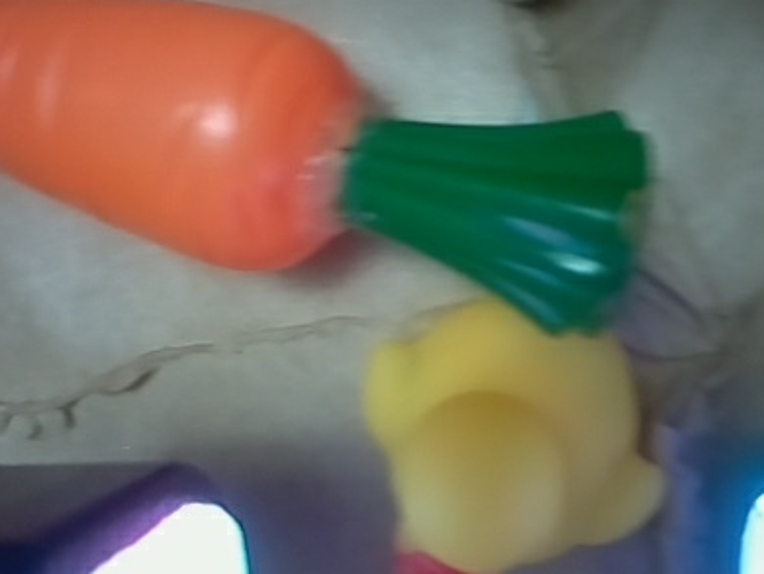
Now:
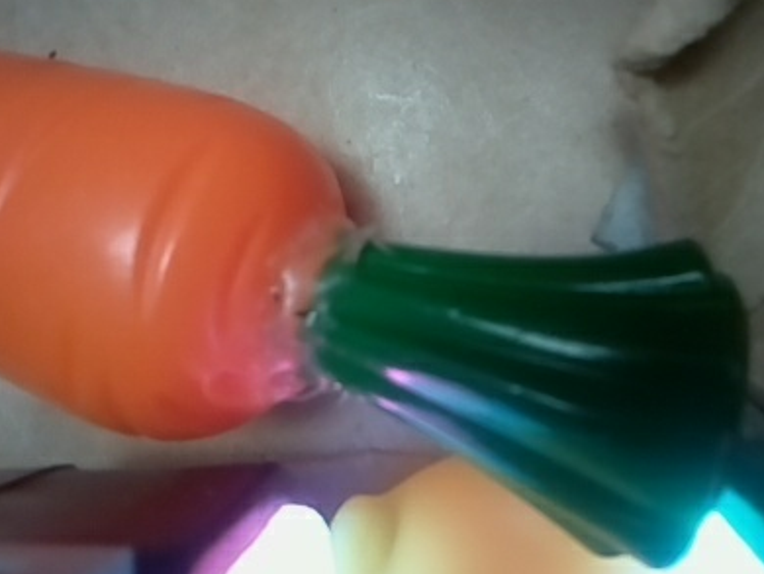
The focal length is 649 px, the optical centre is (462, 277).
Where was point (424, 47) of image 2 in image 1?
[372, 3]
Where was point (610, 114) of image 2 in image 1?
[514, 49]
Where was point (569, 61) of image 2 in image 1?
[482, 9]
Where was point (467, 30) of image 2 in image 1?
out of view
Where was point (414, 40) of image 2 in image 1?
out of view
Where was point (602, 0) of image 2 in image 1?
out of view
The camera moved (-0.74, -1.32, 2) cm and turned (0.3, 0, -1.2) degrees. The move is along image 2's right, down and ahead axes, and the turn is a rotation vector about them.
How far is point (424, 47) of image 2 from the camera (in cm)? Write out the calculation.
Same point in image 1: (372, 3)
Lens distortion: small
With the camera's turn undone = (372, 3) rotated by (-0.3, 0, 1.2) degrees = (378, 5)
Shift in x = 378 − 424 = -46 px
Pixels from centre = 378 − 462 = -84 px
Depth = (focal length × move right − pixels from centre × move ahead) / shift = (649 × (-0.74) − (-84) × 2) / (-46) = (-480.26 − (-168)) / (-46) = -312.26 / (-46) = 6.8 cm
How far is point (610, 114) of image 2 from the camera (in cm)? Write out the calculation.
Same point in image 1: (514, 49)
Lens distortion: small
With the camera's turn undone = (514, 49) rotated by (-0.3, 0, 1.2) degrees = (519, 54)
Shift in x = 519 − 610 = -91 px
Pixels from centre = 519 − 462 = 57 px
Depth = (focal length × move right − pixels from centre × move ahead) / shift = (649 × (-0.74) − 57 × 2) / (-91) = (-480.26 − 114) / (-91) = -594.26 / (-91) = 6.5 cm
